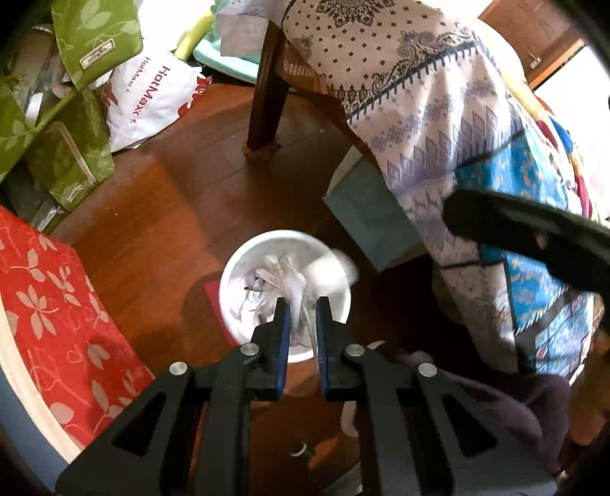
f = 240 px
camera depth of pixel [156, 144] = 50.4 centimeters.
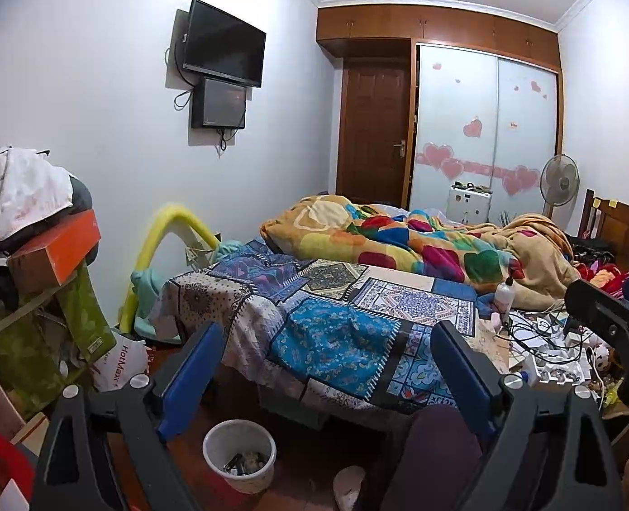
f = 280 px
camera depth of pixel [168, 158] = 122.0 centimeters.
